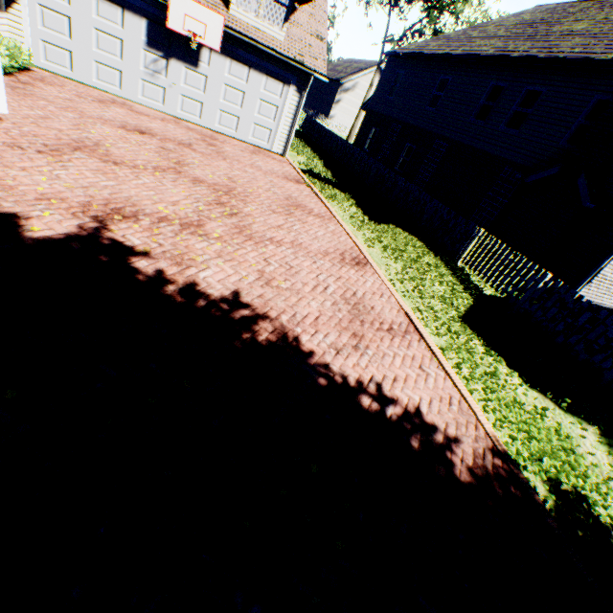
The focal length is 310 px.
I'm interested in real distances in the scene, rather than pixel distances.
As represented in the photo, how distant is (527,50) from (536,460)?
1643 cm

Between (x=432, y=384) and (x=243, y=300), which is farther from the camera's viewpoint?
(x=432, y=384)

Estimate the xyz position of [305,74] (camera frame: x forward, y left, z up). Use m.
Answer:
(12.70, 0.06, 9.63)

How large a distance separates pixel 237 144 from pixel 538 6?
780 inches

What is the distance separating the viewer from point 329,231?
8938 millimetres

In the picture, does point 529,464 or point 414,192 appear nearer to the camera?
point 529,464

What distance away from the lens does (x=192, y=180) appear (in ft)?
26.2

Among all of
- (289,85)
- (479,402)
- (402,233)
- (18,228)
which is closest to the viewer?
(18,228)

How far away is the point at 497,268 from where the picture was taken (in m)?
9.59

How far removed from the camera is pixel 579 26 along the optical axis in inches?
515

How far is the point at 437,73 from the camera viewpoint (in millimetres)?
17234

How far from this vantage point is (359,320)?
6023mm

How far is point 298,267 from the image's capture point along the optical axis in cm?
658

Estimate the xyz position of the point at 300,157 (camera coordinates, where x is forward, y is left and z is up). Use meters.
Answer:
(15.37, 0.31, 7.47)

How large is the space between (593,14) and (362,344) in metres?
19.7

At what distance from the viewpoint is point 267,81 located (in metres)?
12.6

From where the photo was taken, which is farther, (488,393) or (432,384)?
(488,393)

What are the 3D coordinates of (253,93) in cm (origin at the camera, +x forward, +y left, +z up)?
(1270, 220, 883)

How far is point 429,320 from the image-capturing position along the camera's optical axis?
7.21m

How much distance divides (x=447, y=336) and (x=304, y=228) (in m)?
4.55

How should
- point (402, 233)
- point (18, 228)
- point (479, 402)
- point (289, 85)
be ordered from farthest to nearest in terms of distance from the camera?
point (289, 85) > point (402, 233) > point (479, 402) > point (18, 228)

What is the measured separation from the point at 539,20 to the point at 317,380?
2239 cm

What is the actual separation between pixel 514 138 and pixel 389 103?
1116 centimetres
